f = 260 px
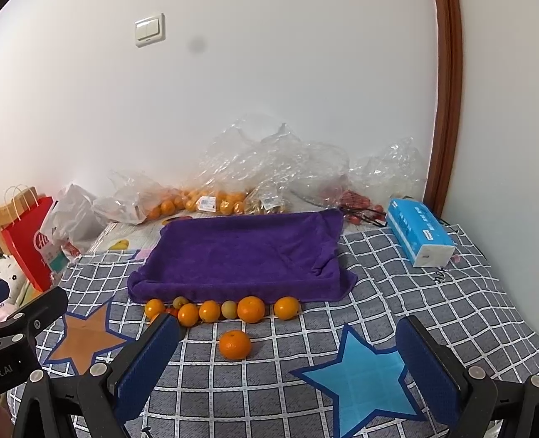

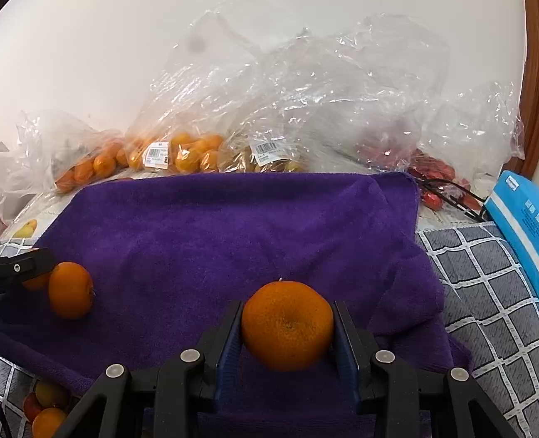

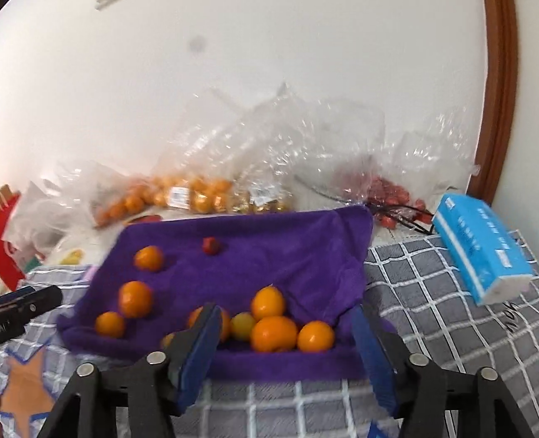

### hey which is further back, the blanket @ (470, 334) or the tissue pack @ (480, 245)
the tissue pack

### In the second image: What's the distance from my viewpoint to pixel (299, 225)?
about 221 mm

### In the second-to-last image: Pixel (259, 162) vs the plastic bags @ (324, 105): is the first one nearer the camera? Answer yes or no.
no

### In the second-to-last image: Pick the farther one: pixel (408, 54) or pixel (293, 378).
pixel (408, 54)

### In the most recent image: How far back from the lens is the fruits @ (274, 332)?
about 203 mm

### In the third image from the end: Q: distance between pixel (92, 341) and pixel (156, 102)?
about 585 mm

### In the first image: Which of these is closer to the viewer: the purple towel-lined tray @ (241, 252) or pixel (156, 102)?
the purple towel-lined tray @ (241, 252)

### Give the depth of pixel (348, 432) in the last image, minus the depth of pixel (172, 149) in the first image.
-520 mm

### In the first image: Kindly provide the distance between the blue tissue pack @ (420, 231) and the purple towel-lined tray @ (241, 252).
about 340 mm

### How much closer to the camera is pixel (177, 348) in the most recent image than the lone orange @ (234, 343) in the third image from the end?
214 mm

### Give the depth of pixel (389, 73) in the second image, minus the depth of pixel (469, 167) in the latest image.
-169 mm

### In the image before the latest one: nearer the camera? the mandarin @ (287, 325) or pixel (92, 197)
the mandarin @ (287, 325)

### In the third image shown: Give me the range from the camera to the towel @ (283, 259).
about 319 mm

